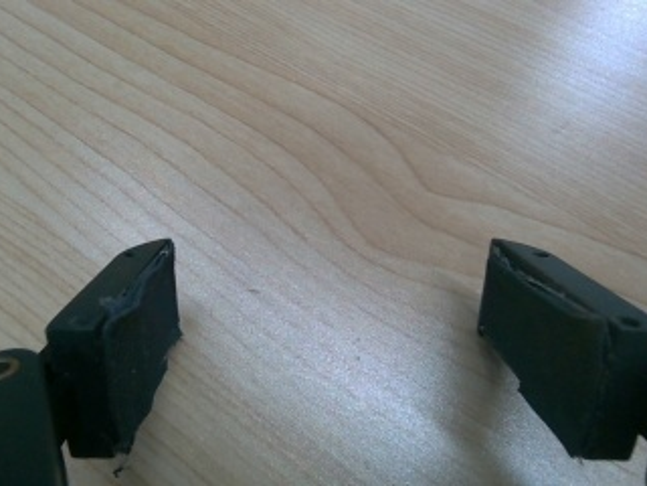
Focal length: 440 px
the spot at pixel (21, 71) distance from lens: 141 millimetres
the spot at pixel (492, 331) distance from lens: 97 millimetres
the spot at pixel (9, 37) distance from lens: 150 millimetres
